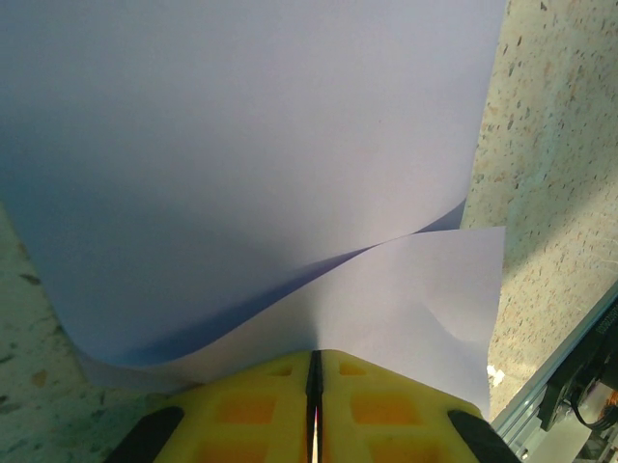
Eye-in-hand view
Could you check which is nearer to the camera, the paper @ x=251, y=145 or point x=489, y=225? the paper @ x=251, y=145
Give me the difference in range between point x=365, y=225 and point x=79, y=435, the first being farther. 2.5 cm
Depth estimate for point x=517, y=285, please. 16.8 cm
the depth at point x=570, y=114? 13.6 cm
